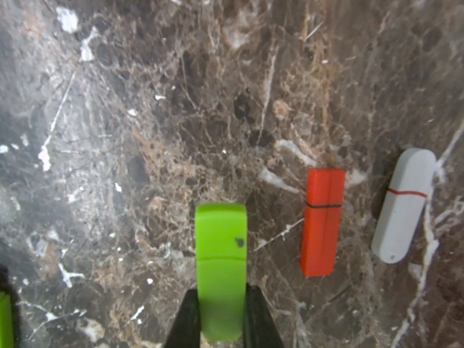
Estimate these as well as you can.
Operator: If this picture were projected onto a screen, which side would the red drive be on for the audience in front: right or left?
Robot: right
Operator: If the picture stays fixed, which way must the frame move to put the red drive in the centre, right or left?
Robot: right
